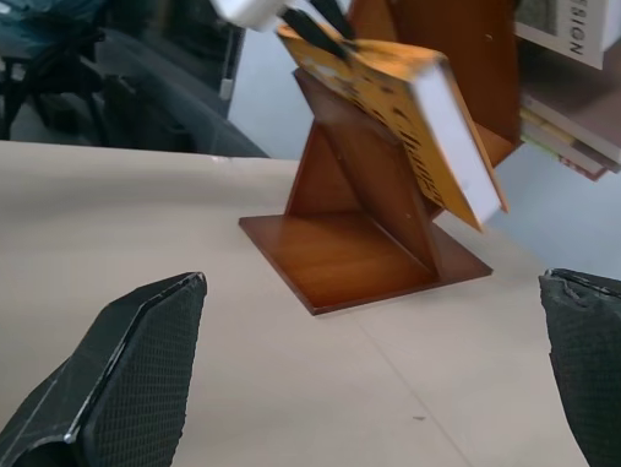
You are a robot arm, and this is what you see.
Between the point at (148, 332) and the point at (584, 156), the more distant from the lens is the point at (584, 156).
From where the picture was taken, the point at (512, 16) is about forty centimetres away.
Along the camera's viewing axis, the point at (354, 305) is forty-seven centimetres out.
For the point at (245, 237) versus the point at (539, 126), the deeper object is the point at (245, 237).
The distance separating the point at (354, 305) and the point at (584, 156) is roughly twenty-five centimetres.
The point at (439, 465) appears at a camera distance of thirty-four centimetres.
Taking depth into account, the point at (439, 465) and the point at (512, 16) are thirty-six centimetres apart.
